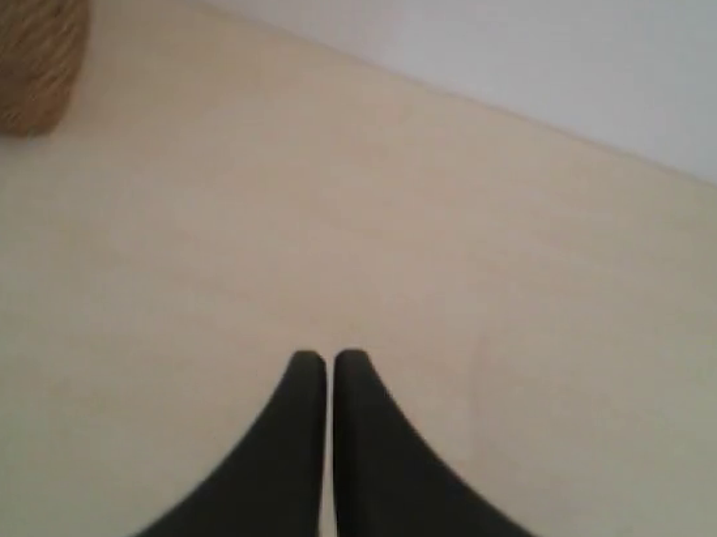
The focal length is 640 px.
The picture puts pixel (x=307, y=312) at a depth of 408 millimeters.
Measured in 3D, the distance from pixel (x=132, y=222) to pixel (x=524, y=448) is 281 millimeters.
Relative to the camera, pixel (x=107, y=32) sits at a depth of 460 millimeters.
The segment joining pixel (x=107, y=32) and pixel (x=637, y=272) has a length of 431 millimeters.
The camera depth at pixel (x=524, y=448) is 409 millimeters.
